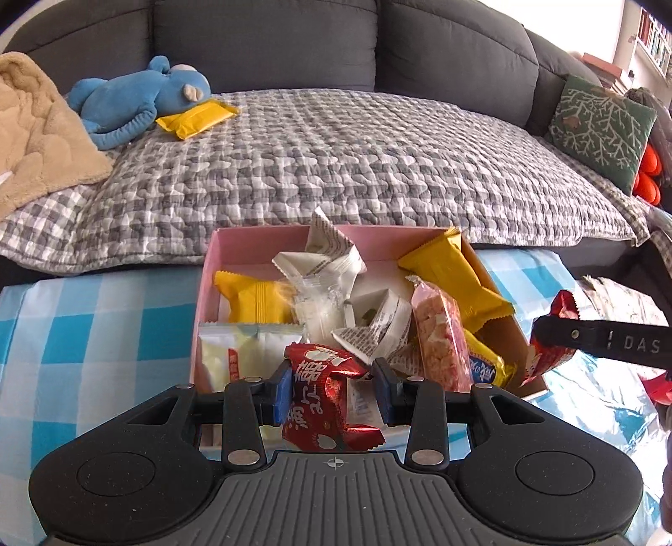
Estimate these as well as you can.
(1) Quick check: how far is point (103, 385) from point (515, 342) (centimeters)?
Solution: 34.4 cm
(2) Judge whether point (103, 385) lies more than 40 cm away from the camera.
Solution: nope
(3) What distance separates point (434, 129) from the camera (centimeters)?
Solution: 49.2 cm
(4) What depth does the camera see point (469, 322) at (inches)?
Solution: 9.8 in
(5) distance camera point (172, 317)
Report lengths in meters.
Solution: 0.253 m
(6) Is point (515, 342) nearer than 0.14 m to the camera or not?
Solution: nope
